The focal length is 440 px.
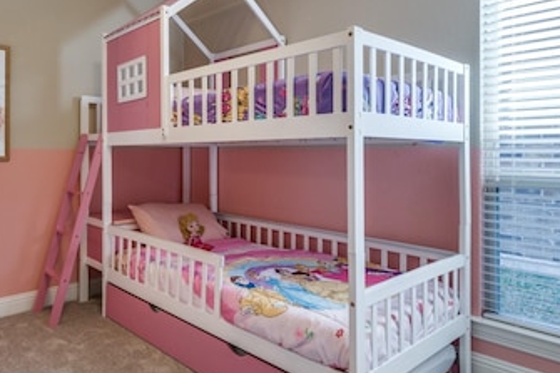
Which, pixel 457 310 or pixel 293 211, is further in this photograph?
pixel 293 211

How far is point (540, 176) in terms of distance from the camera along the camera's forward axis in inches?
92.7

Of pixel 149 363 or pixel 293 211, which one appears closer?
pixel 149 363

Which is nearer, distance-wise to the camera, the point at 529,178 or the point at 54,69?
the point at 529,178

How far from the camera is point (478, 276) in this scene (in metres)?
2.53

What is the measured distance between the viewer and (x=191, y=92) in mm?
2198

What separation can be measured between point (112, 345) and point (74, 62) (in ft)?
6.56

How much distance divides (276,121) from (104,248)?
1.61m

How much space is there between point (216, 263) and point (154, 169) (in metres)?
1.69

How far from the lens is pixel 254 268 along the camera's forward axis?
2.55m

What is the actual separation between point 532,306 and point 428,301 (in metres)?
0.62

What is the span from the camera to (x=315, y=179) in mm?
3027

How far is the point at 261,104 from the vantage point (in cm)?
202

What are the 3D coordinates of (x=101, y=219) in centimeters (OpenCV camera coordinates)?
(-130, 24, 297)

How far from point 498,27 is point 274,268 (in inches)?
66.1

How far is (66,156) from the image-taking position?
2.97 m

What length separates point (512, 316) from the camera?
2489 mm

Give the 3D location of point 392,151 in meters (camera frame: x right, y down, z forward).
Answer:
(0.61, -0.21, 2.73)

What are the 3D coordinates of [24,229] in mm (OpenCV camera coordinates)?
(-1781, 306, 2768)

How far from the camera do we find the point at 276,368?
189 centimetres

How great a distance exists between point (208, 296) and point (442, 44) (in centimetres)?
181
